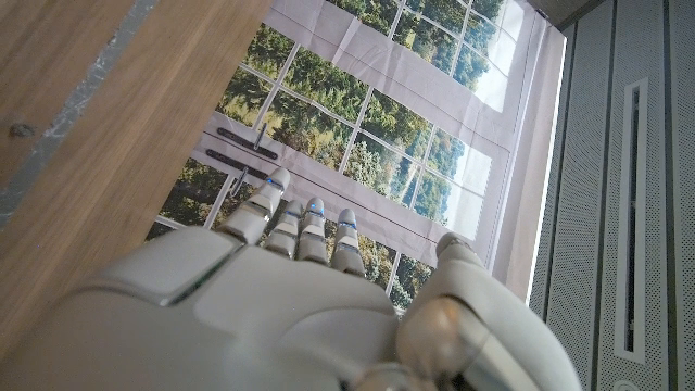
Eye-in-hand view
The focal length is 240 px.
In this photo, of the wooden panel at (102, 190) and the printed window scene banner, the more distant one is the printed window scene banner.
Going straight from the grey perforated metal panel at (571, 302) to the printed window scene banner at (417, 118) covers 114.9 centimetres.
